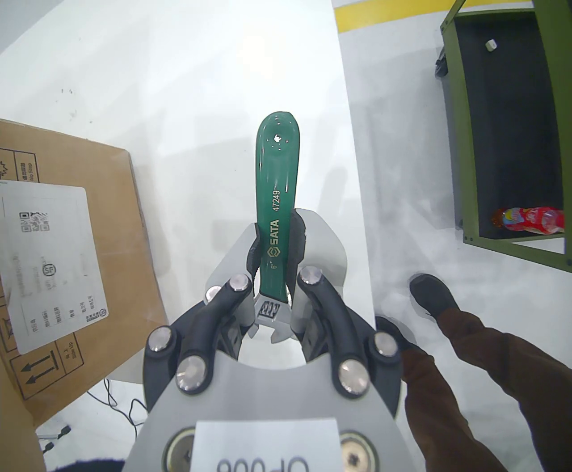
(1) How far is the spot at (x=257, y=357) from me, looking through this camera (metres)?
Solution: The depth is 0.249 m.
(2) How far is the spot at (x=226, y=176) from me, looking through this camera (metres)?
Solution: The depth is 0.232 m.
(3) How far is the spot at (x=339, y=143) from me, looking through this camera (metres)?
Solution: The depth is 0.200 m.
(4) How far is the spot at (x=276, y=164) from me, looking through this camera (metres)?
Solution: The depth is 0.110 m.
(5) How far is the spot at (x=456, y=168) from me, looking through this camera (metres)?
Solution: The depth is 0.692 m.
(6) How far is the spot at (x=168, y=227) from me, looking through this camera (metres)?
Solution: The depth is 0.258 m.
